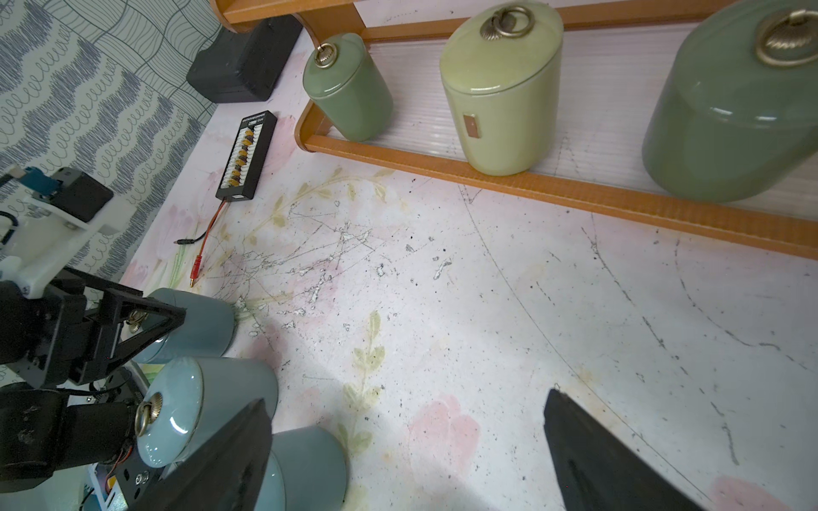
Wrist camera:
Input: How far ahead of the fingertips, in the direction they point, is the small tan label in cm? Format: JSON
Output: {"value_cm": 15.9}
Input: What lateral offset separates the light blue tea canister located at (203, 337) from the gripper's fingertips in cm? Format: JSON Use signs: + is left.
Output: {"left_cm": 23.6}
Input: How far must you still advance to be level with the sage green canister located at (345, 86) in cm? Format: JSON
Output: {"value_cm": 24.9}
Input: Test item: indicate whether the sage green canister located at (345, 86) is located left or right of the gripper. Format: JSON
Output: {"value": "left"}
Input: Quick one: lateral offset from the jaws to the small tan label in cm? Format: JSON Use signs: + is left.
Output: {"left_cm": -4.5}
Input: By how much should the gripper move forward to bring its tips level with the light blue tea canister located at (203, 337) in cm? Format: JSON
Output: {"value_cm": 19.0}
